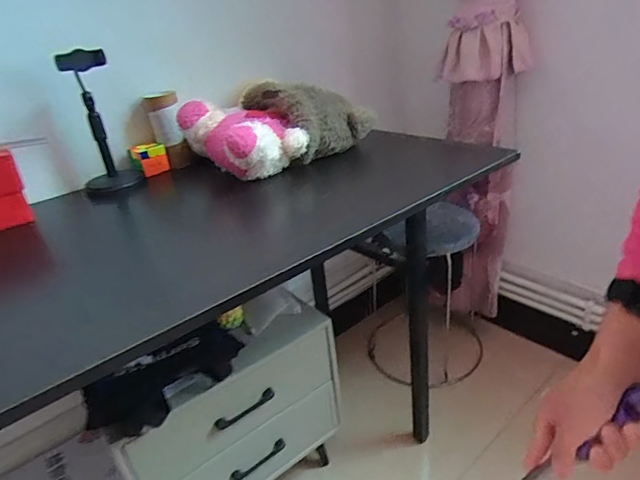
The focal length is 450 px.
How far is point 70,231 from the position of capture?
826 mm

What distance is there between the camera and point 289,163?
33.49 inches

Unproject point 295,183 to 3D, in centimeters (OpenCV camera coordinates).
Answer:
(-4.9, -11.2, 88.1)

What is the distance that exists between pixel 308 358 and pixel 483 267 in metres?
0.68

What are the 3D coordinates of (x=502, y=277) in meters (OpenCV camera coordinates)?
(0.566, 0.116, 1.380)

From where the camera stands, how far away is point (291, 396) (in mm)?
944

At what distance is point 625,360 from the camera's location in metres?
0.37

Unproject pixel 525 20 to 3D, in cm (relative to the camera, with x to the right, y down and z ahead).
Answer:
(47.7, -51.1, 103.5)

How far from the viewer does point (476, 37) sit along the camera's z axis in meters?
1.04

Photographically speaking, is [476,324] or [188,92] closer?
[188,92]

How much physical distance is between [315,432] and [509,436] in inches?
18.97

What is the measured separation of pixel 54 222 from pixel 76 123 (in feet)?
0.92

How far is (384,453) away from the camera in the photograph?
115.8 cm

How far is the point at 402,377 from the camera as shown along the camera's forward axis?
1342 mm

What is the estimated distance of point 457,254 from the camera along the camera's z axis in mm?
1163

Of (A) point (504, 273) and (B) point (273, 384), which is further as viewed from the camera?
(A) point (504, 273)

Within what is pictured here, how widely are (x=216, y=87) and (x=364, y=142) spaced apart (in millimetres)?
376

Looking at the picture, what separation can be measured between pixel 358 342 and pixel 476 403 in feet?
1.47

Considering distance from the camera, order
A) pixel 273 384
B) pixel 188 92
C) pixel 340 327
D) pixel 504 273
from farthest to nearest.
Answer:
pixel 340 327 → pixel 504 273 → pixel 188 92 → pixel 273 384

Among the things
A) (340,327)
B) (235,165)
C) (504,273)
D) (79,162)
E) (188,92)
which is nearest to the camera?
(235,165)

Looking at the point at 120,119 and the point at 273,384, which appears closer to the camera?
the point at 273,384

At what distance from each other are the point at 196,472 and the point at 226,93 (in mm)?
835

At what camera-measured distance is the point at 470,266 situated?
4.374 ft
